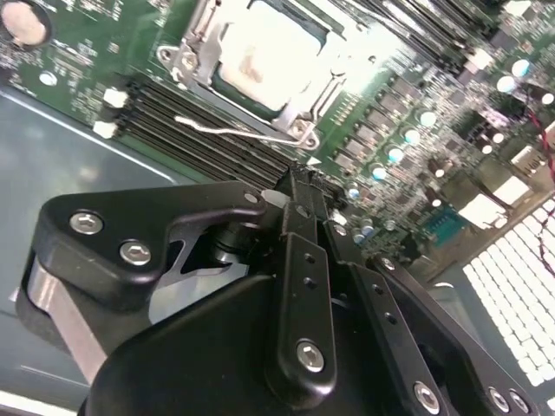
> What's the camera depth reading for the pale cpu at pixel column 259, row 57?
a: 12.4 centimeters
b: 17.4 centimeters
b
> Which of the two, pixel column 277, row 143 or the silver cpu cover at pixel column 192, row 68, is further from the camera?
a: the silver cpu cover at pixel column 192, row 68
b: pixel column 277, row 143
b
> Need depth of pixel column 226, row 92 from the camera.
a: 18.9 centimeters
b: 38.5 centimeters
a
> how far apart the silver cpu cover at pixel column 192, row 68 and the pale cpu at pixel column 259, row 57
a: 0.9 centimeters
b: 1.8 centimeters
c: 3.7 centimeters
c
